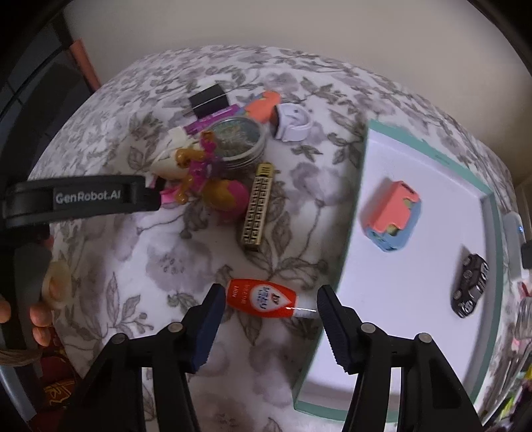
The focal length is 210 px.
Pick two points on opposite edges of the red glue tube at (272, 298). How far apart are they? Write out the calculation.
Physical size ≈ 2.6 cm
Opposite edges: (270, 317), (275, 283)
Apparent size = √((275 - 270)² + (317 - 283)²) = 34 px
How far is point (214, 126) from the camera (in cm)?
19.3
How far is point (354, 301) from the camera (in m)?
0.156
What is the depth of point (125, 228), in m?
0.192
